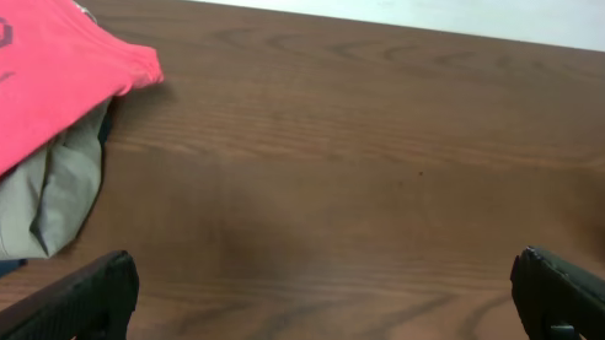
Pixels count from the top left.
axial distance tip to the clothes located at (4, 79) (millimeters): 249
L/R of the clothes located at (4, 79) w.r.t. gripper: left
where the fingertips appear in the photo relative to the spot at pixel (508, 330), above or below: above
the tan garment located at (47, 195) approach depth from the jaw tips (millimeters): 234
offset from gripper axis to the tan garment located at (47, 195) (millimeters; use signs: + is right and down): (-262, 148)
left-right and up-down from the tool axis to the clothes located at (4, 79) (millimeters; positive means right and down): (-274, 38)
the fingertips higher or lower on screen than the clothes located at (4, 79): lower
